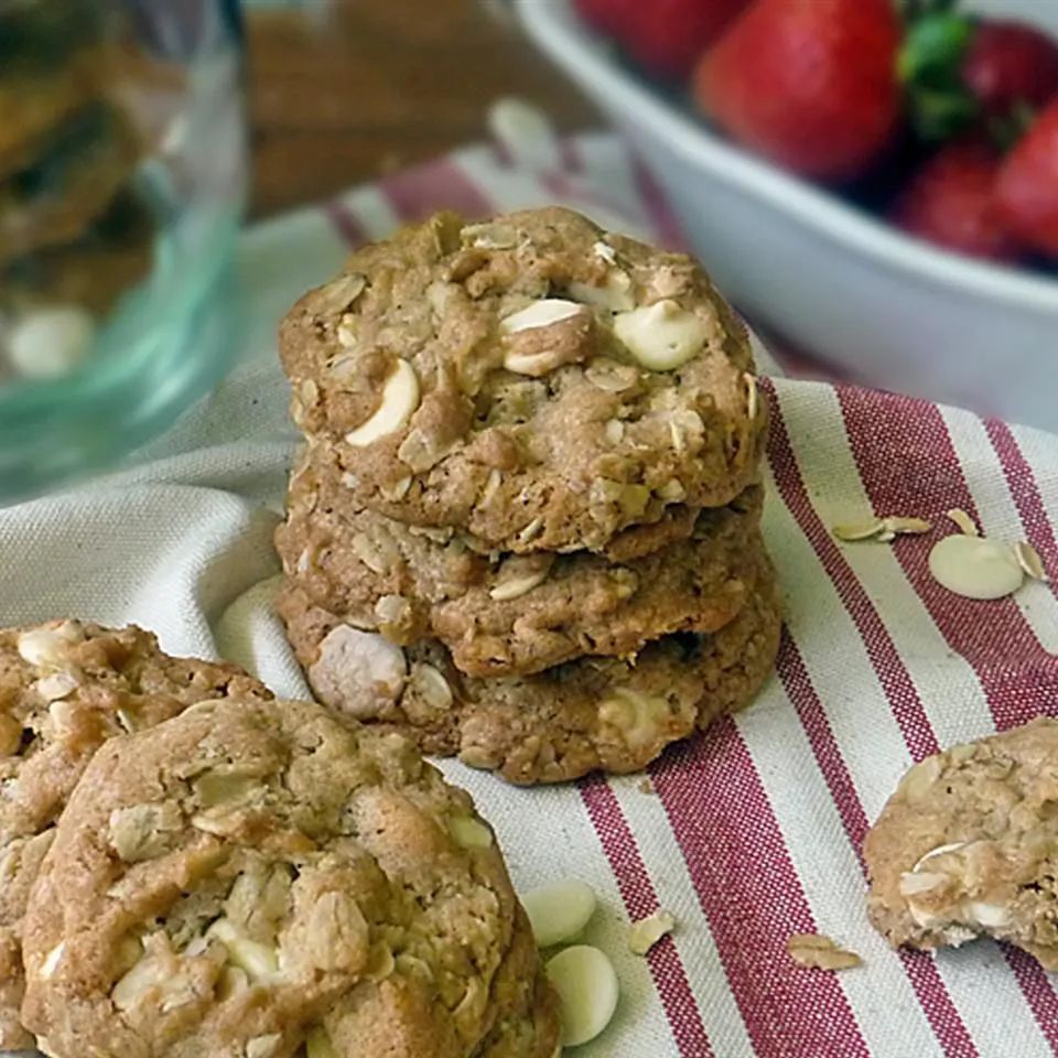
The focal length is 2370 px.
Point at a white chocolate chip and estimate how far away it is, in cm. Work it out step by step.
Pixel: (358, 671)
Endpoints: (315, 661), (403, 682)
Size in the image = sqrt((403 - 315)^2 + (682 - 661)^2) = 90 px
True size: about 1.3 cm
Distance from the camera = focal length * true size / size in the image = 2370 * 1.3 / 90 = 34.2 cm
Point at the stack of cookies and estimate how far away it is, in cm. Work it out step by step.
Pixel: (528, 495)
Endpoints: (457, 217), (585, 768)
Size in the image = sqrt((585 - 457)^2 + (768 - 217)^2) = 566 px
True size: about 7.8 cm
Distance from the camera = focal length * true size / size in the image = 2370 * 7.8 / 566 = 32.7 cm
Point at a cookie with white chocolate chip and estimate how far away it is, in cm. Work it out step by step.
Pixel: (541, 702)
Endpoints: (316, 693), (757, 689)
Size in the image = sqrt((757 - 316)^2 + (693 - 689)^2) = 441 px
True size: about 6.2 cm
Distance from the camera = focal length * true size / size in the image = 2370 * 6.2 / 441 = 33.3 cm
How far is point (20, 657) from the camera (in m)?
0.321
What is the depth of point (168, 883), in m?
0.280
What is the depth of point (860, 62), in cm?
24.3
